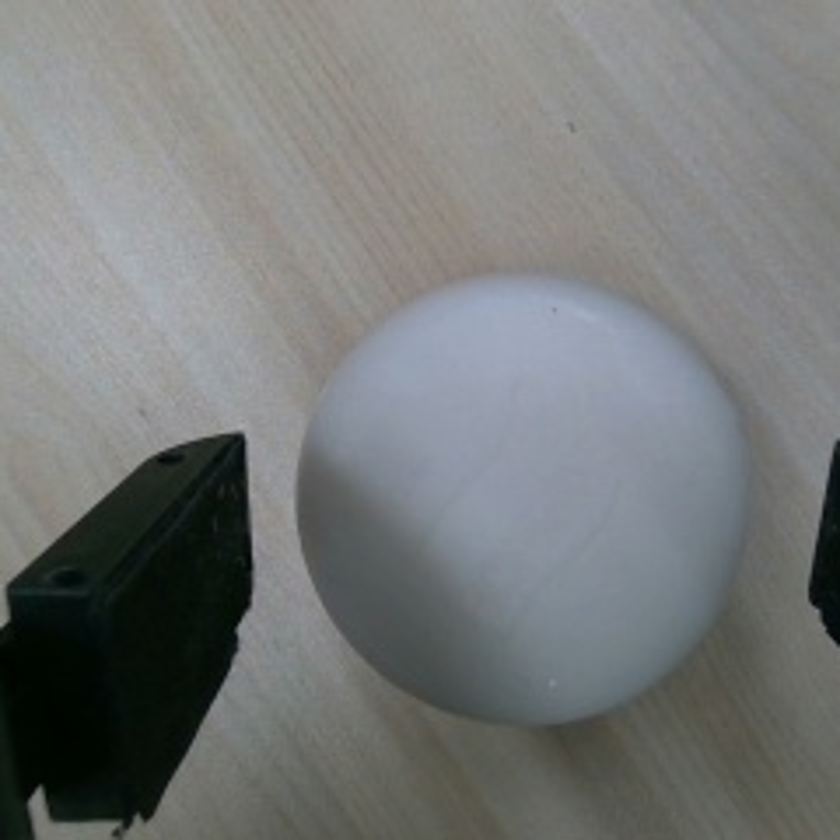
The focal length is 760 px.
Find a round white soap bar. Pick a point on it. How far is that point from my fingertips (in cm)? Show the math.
Where the fingertips would meet: pixel (517, 463), depth ≈ 11.2 cm
Round white soap bar: pixel (523, 460), depth ≈ 10.3 cm
Ahead = object depth - fingertip depth = 10.3 - 11.2 = -0.9 cm
Right of the fingertips ≈ 0.0 cm
Down from the fingertips ≈ -0.1 cm
Total distance = √(ahead² + right² + down²) = √((-0.9)² + 0.0² + (-0.1)²) = 0.9 cm
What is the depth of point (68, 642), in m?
0.06
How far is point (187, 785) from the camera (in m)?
0.14
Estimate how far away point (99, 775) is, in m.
0.07
